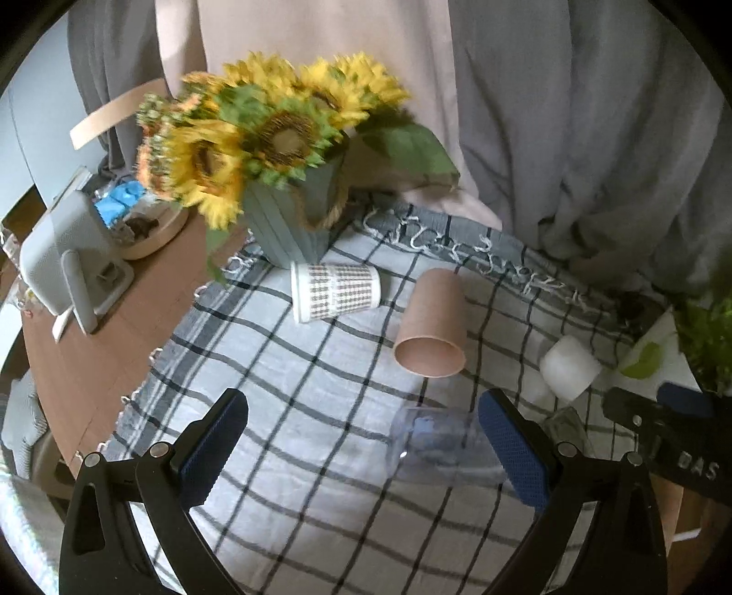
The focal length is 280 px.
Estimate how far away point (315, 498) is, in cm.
21.9
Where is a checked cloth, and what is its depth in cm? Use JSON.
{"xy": [303, 511], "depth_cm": 21.1}
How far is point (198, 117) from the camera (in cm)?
15.9
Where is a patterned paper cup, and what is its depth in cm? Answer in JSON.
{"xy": [324, 290], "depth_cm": 28.8}
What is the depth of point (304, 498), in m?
0.22
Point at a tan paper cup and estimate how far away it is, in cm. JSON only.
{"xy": [415, 352], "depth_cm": 29.9}
